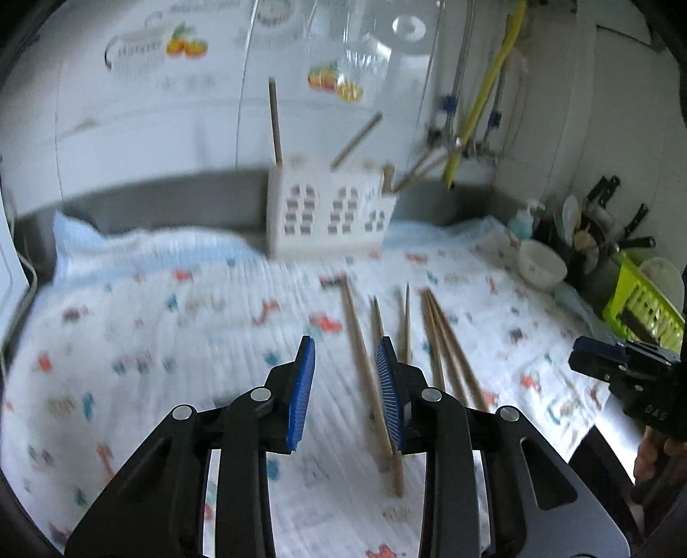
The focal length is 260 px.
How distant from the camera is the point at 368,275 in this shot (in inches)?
15.20

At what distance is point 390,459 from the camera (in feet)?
0.592

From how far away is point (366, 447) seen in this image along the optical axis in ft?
0.619

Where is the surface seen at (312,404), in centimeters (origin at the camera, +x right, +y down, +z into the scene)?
(-3.0, 11.2, 21.5)

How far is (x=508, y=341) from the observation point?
316 millimetres

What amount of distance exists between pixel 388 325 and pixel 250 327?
15.9cm

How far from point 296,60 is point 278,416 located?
17.16 inches

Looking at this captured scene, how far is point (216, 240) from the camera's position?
14.39 inches

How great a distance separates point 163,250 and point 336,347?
290mm

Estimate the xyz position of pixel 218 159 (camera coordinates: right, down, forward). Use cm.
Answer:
(-19.6, -18.2, 34.5)

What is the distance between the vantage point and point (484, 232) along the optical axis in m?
0.547

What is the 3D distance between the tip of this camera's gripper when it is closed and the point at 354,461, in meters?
0.123

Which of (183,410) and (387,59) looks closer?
(183,410)

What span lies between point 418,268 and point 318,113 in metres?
0.306

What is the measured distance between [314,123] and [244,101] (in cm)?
12.0

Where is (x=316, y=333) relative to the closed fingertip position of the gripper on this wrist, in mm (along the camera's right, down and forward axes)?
(-32, 25, 152)

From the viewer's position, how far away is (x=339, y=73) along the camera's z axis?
1.097ft

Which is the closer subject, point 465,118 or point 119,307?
point 119,307

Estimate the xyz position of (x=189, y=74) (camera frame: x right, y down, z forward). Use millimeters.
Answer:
(-220, -286, 240)

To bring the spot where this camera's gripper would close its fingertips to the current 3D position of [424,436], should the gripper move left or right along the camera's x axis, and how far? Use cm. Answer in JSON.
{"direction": "right", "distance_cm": 2.3}

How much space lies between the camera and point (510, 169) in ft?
1.885

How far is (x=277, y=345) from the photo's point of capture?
10.24 inches

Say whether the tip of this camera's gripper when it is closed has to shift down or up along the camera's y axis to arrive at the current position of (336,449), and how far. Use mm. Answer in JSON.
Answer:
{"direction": "down", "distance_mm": 106}

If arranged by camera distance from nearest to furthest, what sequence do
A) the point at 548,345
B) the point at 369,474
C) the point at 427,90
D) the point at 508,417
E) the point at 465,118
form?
the point at 508,417 < the point at 369,474 < the point at 548,345 < the point at 427,90 < the point at 465,118

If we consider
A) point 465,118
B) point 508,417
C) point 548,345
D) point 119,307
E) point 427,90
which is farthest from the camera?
point 465,118

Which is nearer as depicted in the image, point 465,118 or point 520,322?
point 520,322
